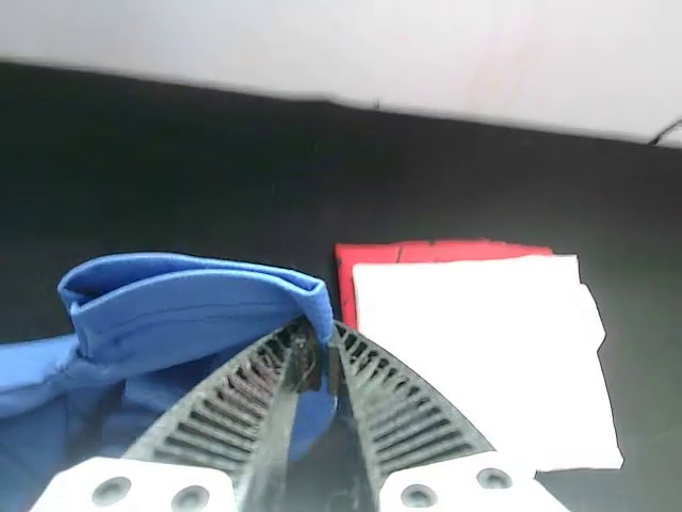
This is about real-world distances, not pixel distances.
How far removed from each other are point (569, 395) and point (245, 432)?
296 millimetres

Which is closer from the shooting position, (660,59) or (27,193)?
(27,193)

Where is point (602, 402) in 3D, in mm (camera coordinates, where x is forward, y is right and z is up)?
(321, 176, -102)

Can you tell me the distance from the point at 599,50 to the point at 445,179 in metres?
0.191

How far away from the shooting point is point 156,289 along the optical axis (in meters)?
0.136

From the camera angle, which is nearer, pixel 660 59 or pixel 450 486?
pixel 450 486

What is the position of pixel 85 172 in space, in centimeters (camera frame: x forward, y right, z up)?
(37.4, -19.2, 5.9)

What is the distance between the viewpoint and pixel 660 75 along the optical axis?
0.476 metres

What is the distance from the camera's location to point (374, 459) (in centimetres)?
8.3

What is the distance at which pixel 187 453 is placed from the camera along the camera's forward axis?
8.4 centimetres

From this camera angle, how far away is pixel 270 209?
1.274ft

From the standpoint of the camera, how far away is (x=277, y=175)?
40.2 centimetres

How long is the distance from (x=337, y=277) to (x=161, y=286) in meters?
0.245

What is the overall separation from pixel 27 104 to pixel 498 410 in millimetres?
423

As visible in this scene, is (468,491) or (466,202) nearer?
(468,491)

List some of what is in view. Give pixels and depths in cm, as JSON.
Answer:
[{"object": "folded white shirt", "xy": [480, 353], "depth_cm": 33.0}, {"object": "pale wall", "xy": [426, 54], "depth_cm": 44.6}, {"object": "folded red shirt", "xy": [426, 255], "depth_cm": 37.3}, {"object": "blue shirt", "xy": [182, 309], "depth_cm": 14.1}]

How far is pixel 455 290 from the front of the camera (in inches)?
13.75

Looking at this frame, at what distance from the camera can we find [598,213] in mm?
447
